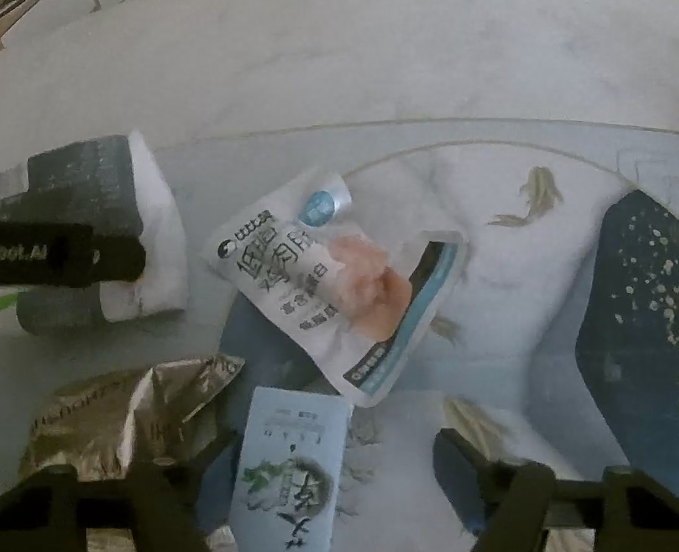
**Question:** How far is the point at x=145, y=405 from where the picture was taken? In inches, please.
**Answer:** ~5.6 in

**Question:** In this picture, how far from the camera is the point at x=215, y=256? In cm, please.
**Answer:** ~22.3 cm

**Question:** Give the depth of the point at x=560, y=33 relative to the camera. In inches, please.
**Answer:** ~12.5 in

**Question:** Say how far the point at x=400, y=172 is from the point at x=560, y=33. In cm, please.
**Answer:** ~21.1 cm

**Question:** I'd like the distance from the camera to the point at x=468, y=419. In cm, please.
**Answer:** ~16.6 cm

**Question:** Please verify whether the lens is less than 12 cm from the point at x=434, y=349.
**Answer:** No

